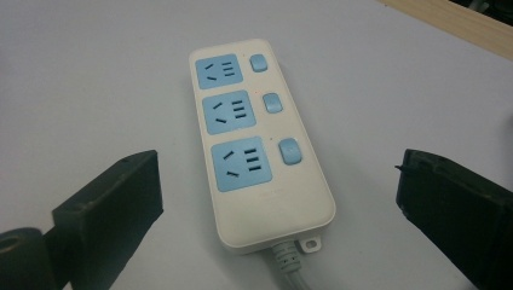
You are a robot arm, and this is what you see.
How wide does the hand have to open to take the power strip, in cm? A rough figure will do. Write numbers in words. Seven centimetres
